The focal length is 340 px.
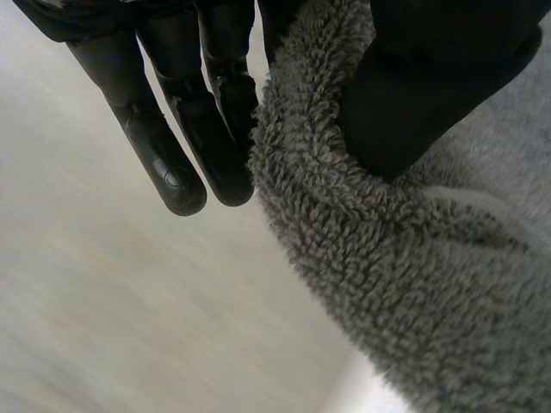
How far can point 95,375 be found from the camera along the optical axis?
0.473 metres

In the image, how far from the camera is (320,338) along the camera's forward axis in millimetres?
539

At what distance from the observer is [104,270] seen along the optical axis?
1.608 feet

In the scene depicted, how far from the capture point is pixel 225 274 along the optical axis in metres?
0.523

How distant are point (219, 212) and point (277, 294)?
0.522ft

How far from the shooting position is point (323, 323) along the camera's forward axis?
0.544 m

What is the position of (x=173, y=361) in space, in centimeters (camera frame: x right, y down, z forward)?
(-15.1, 22.4, 49.4)

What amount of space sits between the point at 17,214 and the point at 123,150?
17.0 centimetres

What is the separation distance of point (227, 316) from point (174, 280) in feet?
0.319

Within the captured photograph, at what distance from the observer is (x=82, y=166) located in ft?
1.634

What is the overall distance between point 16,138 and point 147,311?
31.3cm

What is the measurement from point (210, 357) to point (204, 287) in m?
0.104

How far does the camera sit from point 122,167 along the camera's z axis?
509 mm

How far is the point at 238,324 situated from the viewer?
1.698 feet

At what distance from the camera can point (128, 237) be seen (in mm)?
502

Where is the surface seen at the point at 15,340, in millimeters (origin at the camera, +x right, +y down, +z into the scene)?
(-358, 180, 459)

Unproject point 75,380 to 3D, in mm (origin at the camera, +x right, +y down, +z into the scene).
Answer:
(-280, 239, 467)

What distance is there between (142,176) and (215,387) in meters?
0.336
